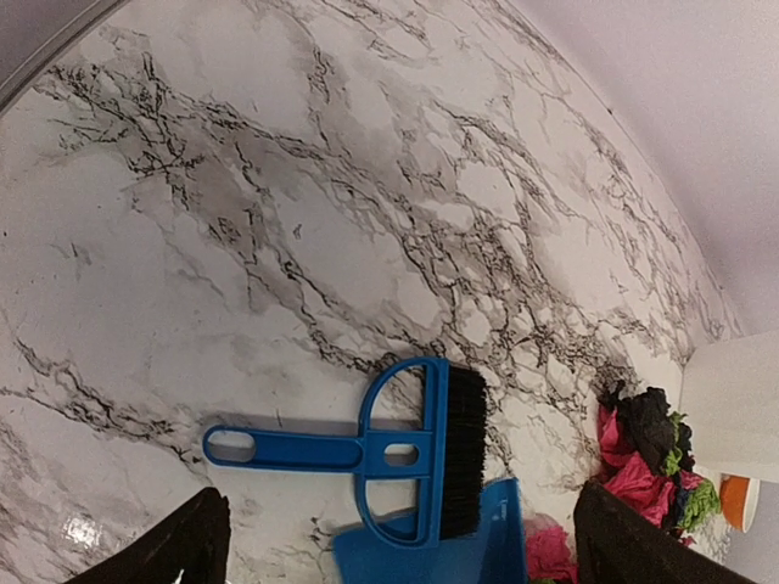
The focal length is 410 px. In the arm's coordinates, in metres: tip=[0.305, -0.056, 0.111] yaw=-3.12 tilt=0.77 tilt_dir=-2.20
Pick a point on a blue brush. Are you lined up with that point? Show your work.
Blue brush: at (447, 467)
Where the gripper would land, going straight down: (290, 444)
Gap right in the picture ≈ 0.086 m
Gap up in the picture ≈ -0.021 m
Picture right, in the arm's axes = (cos(yaw), sin(yaw)) = (cos(-3.12), sin(-3.12)) = (-1.000, -0.022)
Picture up, in the arm's axes = (-sin(yaw), cos(yaw)) = (0.022, -1.000)
Move = gap right · picture right + gap up · picture up = 0.086 · (-1.000, -0.022) + (-0.021) · (0.022, -1.000) = (-0.086, 0.019) m
Target = tip + move = (0.305, -0.056) + (-0.086, 0.019) = (0.219, -0.037) m
Length of the move = √((-0.086)² + 0.019²) = 0.088 m
Lined up (within 0.02 m)? 0.088 ≥ 0.02, so no
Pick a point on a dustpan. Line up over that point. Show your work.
Dustpan: at (488, 556)
Where the gripper would land, going straight down: (290, 444)
Gap right in the picture ≈ 0.127 m
Gap up in the picture ≈ -0.093 m
Picture right, in the arm's axes = (cos(yaw), sin(yaw)) = (cos(-3.12), sin(-3.12)) = (-1.000, -0.022)
Picture up, in the arm's axes = (-sin(yaw), cos(yaw)) = (0.022, -1.000)
Move = gap right · picture right + gap up · picture up = 0.127 · (-1.000, -0.022) + (-0.093) · (0.022, -1.000) = (-0.129, 0.090) m
Target = tip + move = (0.305, -0.056) + (-0.129, 0.090) = (0.176, 0.034) m
Length of the move = √((-0.129)² + 0.090²) = 0.157 m
Already lined up (within 0.02 m)? 0.157 ≥ 0.02, so no
